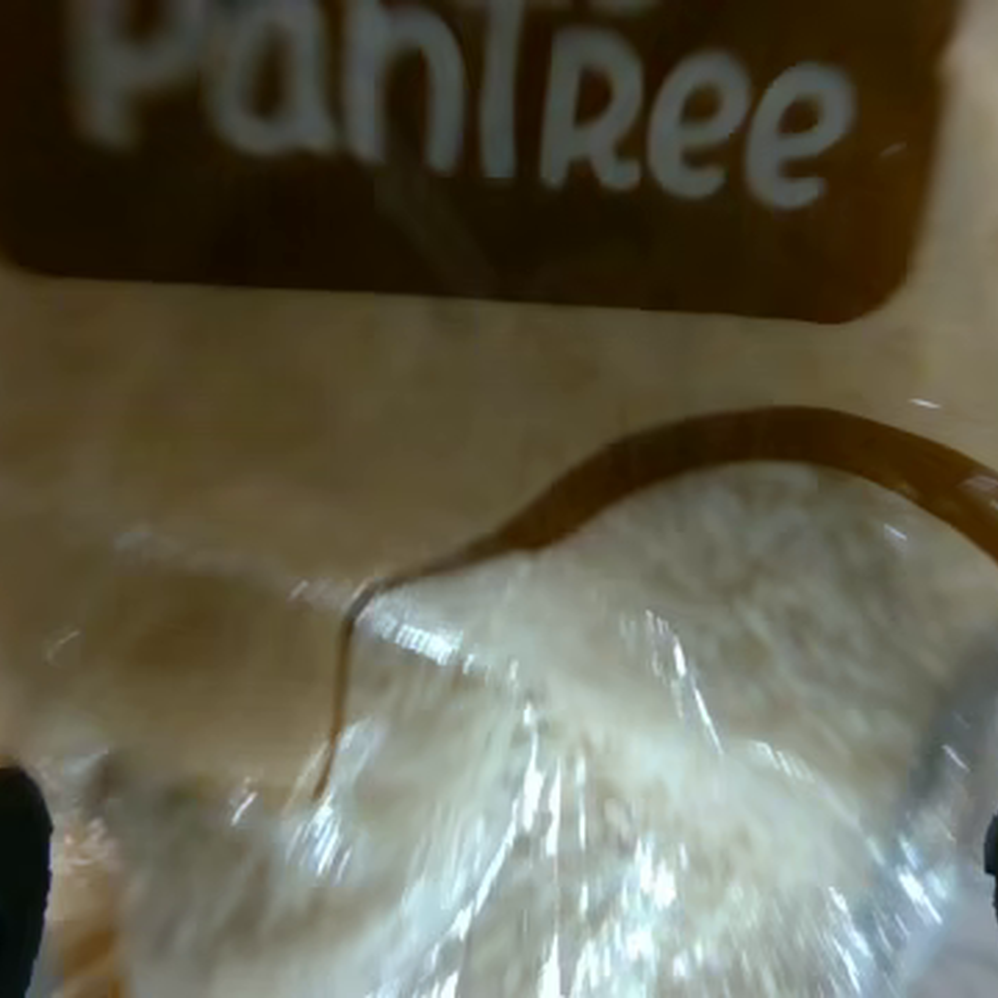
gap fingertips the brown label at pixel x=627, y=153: 6.9 cm
